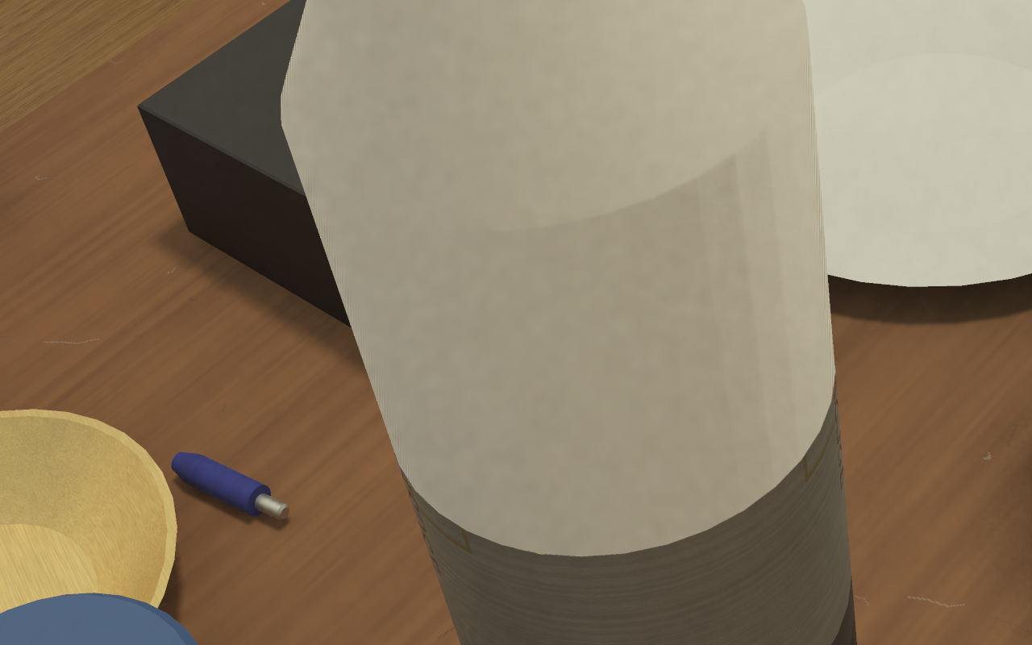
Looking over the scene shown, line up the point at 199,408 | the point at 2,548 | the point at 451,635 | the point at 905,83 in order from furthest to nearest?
the point at 905,83 → the point at 199,408 → the point at 2,548 → the point at 451,635

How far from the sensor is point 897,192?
23.10 inches

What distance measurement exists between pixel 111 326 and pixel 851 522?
0.908ft

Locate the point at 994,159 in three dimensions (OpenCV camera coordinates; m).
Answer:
(0.164, -0.056, 0.590)

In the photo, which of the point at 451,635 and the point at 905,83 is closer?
the point at 451,635

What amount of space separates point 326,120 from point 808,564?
13.4 cm

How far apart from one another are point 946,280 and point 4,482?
1.006 feet

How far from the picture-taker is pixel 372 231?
0.265 meters

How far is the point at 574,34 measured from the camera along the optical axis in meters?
0.245

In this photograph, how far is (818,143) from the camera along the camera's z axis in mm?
613

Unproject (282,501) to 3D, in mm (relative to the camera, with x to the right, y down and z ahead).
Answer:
(-73, 56, 541)

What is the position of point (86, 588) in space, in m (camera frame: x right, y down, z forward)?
(-0.131, 0.081, 0.525)

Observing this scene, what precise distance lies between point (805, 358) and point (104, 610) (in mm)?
144

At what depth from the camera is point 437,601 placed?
502mm

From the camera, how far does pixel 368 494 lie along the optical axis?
1.761ft

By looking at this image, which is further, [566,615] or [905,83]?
[905,83]

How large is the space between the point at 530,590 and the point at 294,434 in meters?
0.255

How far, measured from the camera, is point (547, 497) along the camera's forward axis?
11.65 inches

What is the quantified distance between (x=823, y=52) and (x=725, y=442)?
14.88 inches

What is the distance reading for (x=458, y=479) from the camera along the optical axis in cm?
30.3

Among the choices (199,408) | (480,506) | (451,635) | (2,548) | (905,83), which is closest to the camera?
(480,506)

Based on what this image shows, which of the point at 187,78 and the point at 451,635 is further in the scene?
the point at 187,78

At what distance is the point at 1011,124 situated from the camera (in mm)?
601
